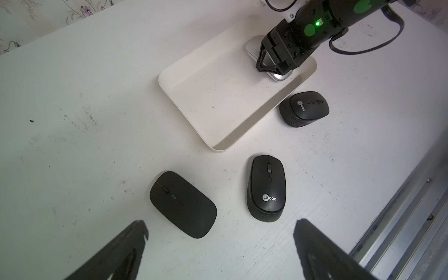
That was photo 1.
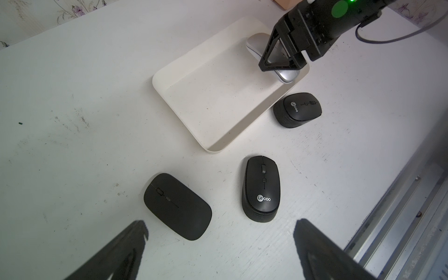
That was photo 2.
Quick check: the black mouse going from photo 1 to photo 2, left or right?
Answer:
left
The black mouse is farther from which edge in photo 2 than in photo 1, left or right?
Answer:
right
